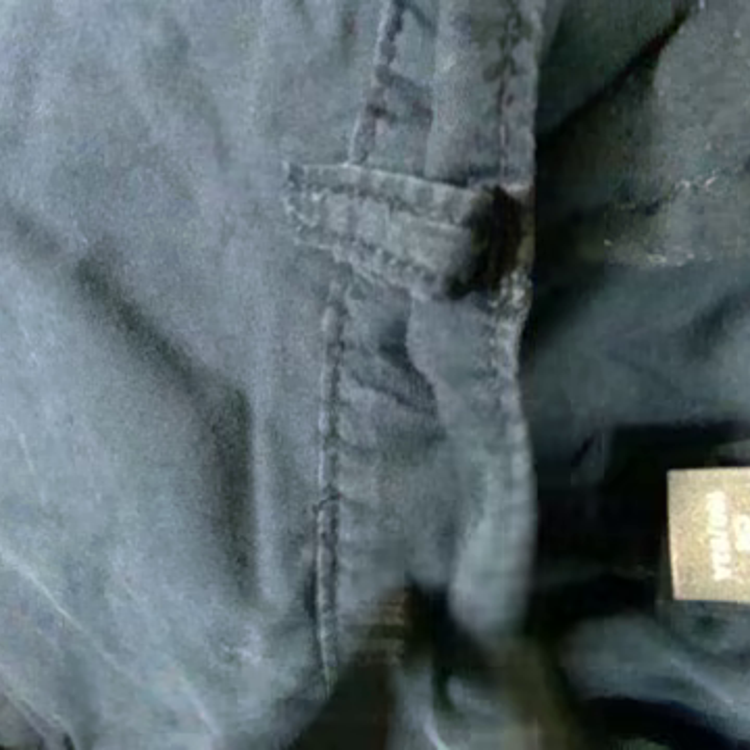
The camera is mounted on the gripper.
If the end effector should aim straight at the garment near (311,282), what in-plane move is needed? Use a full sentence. To line the gripper up with the garment near (311,282), it should move 2.7 centimetres left and 3.6 centimetres up.
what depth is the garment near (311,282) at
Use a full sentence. The estimated depth of the garment near (311,282) from the camera is 11.9 centimetres.
